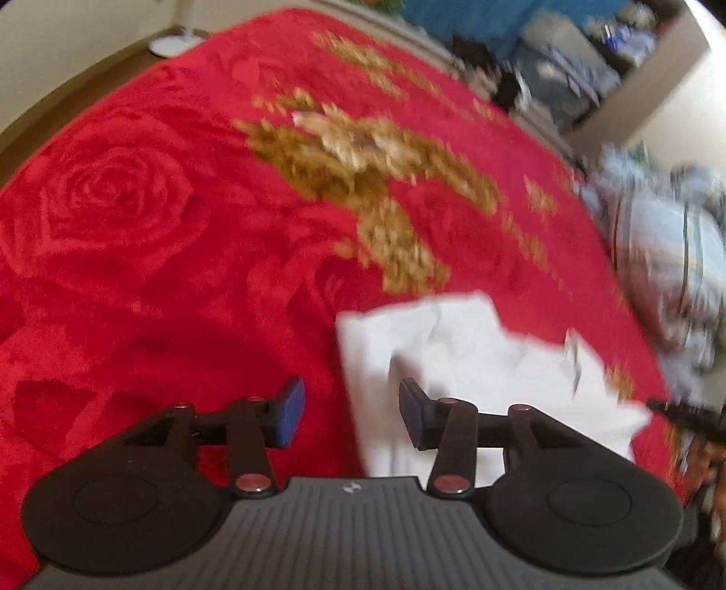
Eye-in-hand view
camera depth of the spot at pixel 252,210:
29 centimetres
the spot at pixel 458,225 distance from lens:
46 centimetres
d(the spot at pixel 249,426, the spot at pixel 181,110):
39 centimetres
